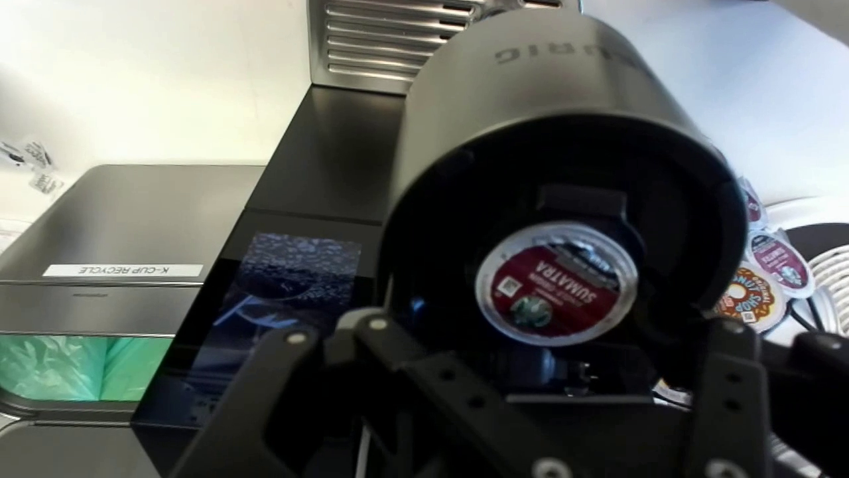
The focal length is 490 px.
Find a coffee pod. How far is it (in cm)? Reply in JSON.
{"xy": [557, 285], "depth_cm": 15.1}
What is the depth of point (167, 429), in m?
0.173
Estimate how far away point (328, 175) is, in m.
0.297
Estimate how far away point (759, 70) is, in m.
0.406
